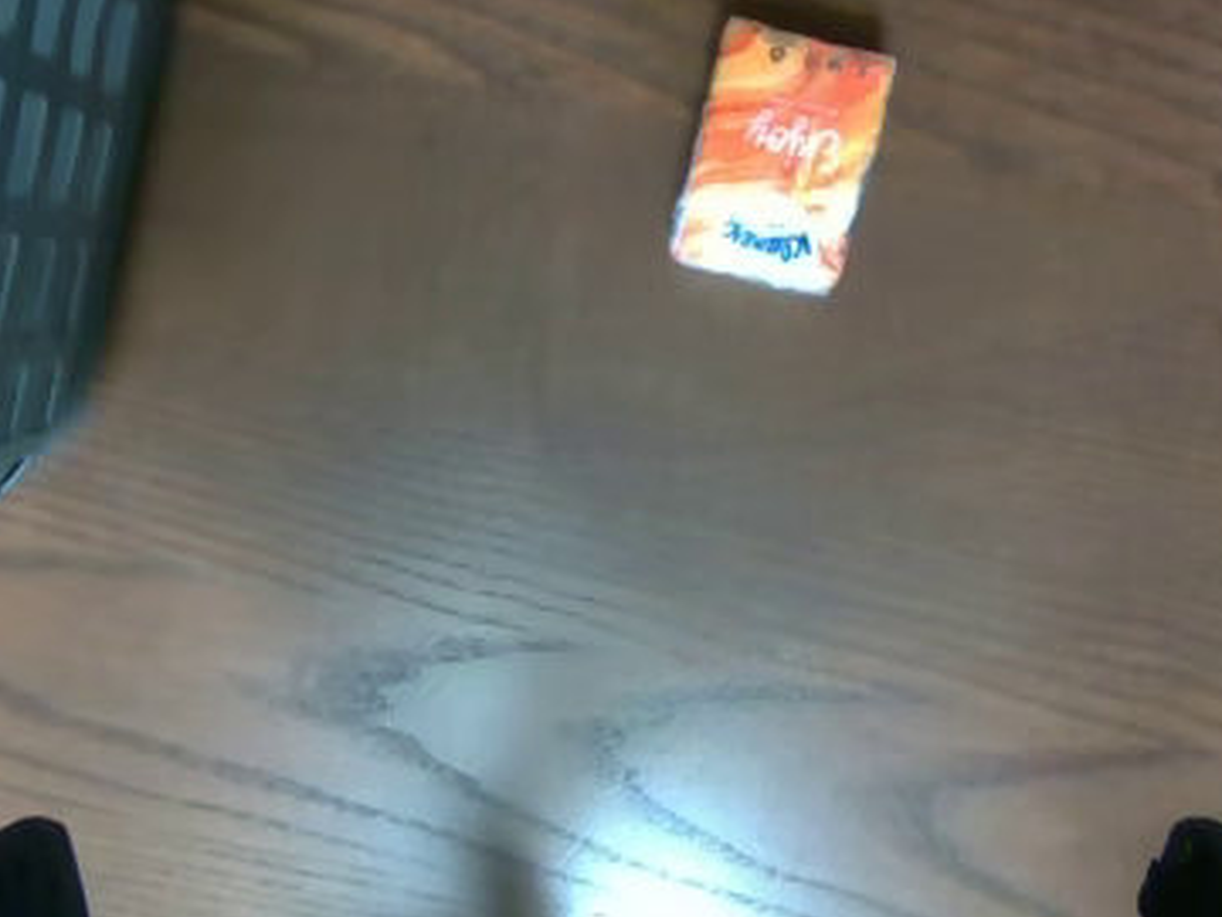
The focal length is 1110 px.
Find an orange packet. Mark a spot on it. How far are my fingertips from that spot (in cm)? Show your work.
Where the fingertips would meet: at (592, 888), depth: about 9.5 cm
Orange packet: at (792, 110), depth: about 33.4 cm
Forward = object depth - fingertip depth = 33.4 - 9.5 = 23.9 cm
Right of the fingertips: about 5.8 cm
Down from the fingertips: about -15.1 cm
Distance = sqrt(forward^2 + right^2 + down^2) = sqrt(23.9^2 + 5.8^2 + (-15.1)^2) = 28.9 cm
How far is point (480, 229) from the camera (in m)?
0.374
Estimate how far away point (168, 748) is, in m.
0.405
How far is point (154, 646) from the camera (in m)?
0.400
